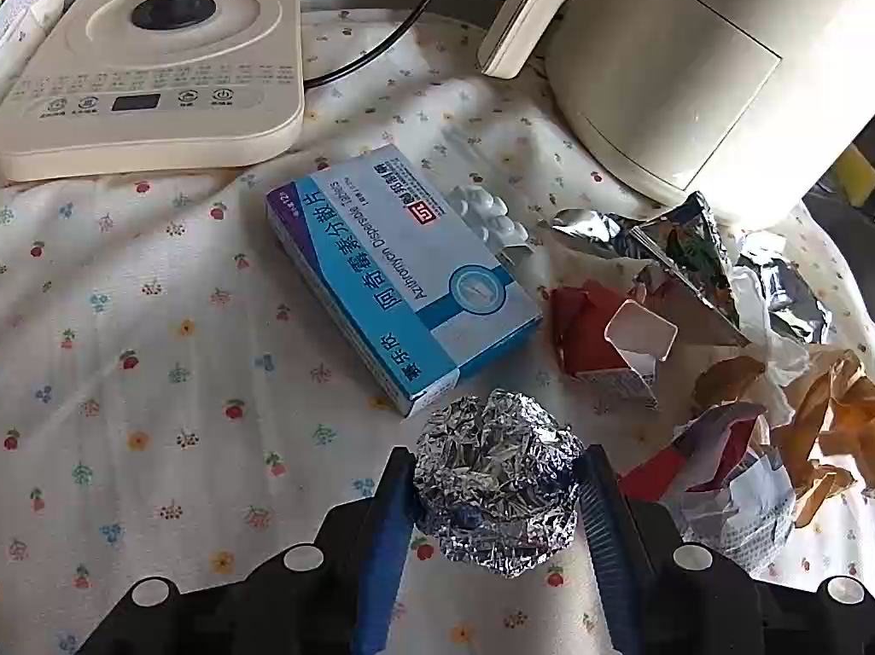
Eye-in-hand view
[request] Does the crumpled foil ball at 495,485 have a width larger than 2.2 centimeters?
[A] Yes
[B] No
[reply] [A]
[request] Identify the one closer to the camera: the blue medicine box at 402,269 or the crumpled foil ball at 495,485.
[A] the blue medicine box
[B] the crumpled foil ball
[reply] [B]
